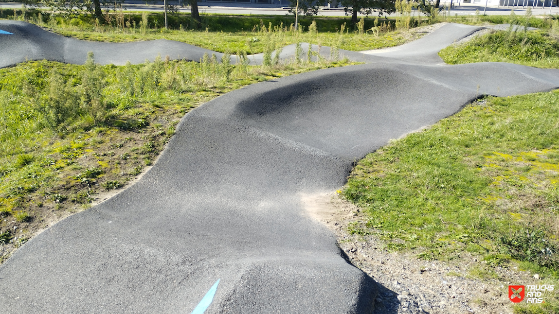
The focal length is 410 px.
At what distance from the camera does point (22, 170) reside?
632cm

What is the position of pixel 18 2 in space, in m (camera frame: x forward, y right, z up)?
(33.59, -21.50, 12.76)

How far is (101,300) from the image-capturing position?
403 centimetres

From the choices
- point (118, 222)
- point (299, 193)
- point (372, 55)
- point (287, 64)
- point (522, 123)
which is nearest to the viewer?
point (118, 222)

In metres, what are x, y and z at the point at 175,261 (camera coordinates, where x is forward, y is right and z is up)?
(4.52, -1.15, -1.15)

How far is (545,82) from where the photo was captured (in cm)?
1257

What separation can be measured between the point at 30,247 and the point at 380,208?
465cm

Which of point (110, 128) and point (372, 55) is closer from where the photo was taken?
point (110, 128)

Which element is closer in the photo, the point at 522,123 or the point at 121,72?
the point at 522,123

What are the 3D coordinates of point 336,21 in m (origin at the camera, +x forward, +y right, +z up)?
(27.65, 3.86, 9.22)

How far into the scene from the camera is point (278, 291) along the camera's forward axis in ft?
13.0

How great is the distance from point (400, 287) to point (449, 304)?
0.51m

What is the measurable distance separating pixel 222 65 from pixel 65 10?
16.3 metres

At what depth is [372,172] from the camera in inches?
290

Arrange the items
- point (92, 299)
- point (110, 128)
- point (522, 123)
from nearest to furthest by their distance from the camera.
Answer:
point (92, 299) → point (110, 128) → point (522, 123)

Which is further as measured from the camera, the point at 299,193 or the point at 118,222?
the point at 299,193

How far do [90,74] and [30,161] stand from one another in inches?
130

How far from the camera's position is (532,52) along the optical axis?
55.3ft

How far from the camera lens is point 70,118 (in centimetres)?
806

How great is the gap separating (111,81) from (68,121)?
5.41 meters

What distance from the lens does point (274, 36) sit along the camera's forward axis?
64.8 ft

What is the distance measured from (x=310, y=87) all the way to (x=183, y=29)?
1522 cm

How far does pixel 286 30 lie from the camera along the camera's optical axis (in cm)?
2344
